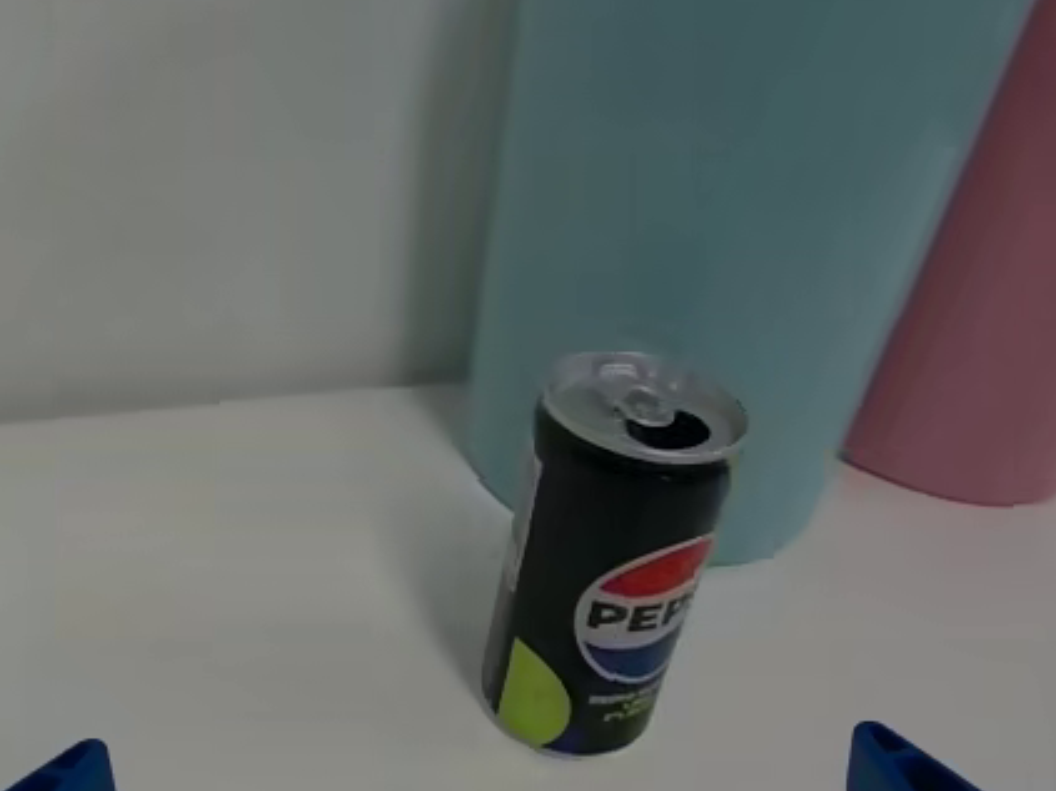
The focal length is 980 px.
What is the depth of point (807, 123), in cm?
26.7
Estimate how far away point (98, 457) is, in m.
0.36
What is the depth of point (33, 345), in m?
0.37
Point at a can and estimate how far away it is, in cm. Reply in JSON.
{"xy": [607, 555], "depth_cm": 23.0}
